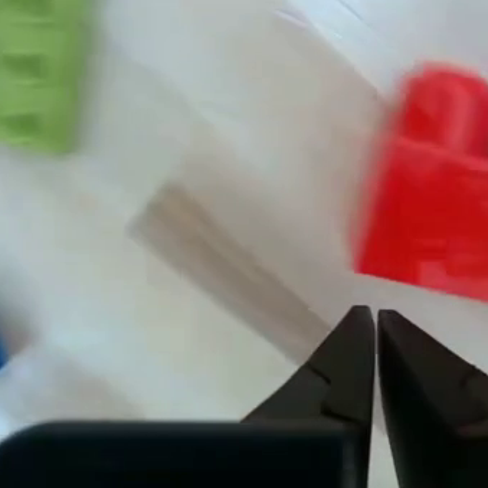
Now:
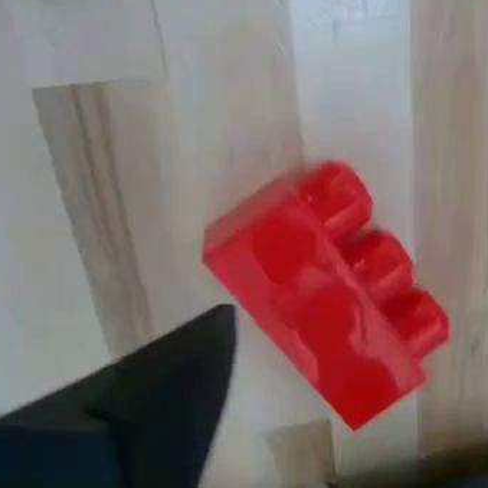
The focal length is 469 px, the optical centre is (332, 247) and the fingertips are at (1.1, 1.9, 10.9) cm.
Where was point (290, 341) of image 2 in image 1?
out of view
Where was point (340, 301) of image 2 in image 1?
out of view
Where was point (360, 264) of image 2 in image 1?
out of view
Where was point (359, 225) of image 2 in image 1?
out of view
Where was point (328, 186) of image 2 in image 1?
[425, 104]
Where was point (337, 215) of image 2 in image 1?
[456, 124]
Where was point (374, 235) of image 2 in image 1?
out of view
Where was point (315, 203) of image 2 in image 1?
[423, 131]
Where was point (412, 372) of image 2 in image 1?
out of view
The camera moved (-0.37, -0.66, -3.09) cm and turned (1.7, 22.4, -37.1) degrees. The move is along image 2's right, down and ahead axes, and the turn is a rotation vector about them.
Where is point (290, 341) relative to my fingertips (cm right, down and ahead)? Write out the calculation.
Match in image 1: out of view, so can't triangulate
Estimated depth: about 16.1 cm
Right of the camera = (x - centre x) * depth / focal length = (290 - 332) * 16.1 / 469 = -1.4 cm
Down from the camera = (y - centre y) * depth / focal length = (341 - 247) * 16.1 / 469 = 3.2 cm
From the fingertips = (right, down, depth) - fingertips = (-1.4, 3.2, 16.1) - (1.1, 1.9, 10.9) = (-2.5, 1.3, 5.2) cm
If I closed now, would that point be between the fingertips? no
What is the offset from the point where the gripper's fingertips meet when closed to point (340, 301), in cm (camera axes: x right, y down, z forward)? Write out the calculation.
Match in image 1: out of view, so can't triangulate
Estimated depth: about 16.0 cm
Right of the camera = (x - centre x) * depth / focal length = (340 - 332) * 16.0 / 469 = 0.3 cm
Down from the camera = (y - centre y) * depth / focal length = (301 - 247) * 16.0 / 469 = 1.8 cm
From the fingertips = (right, down, depth) - fingertips = (0.3, 1.8, 16.0) - (1.1, 1.9, 10.9) = (-0.8, -0.1, 5.1) cm
If I closed now, would that point be between the fingertips? no
